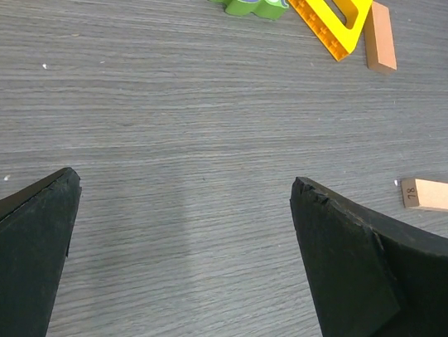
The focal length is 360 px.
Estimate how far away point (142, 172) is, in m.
0.230
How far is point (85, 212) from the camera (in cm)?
21.0
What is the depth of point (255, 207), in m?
0.256
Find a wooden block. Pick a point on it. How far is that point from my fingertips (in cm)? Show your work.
Where the fingertips would meet: at (183, 183), depth ≈ 14.9 cm
Wooden block: at (429, 195), depth ≈ 31.4 cm
Forward = object depth − fingertip depth = 31.4 − 14.9 = 16.5 cm
Right of the fingertips ≈ 21.4 cm
Down from the fingertips ≈ 3.2 cm
Total distance = √(forward² + right² + down²) = √(16.5² + 21.4² + 3.2²) = 27.2 cm
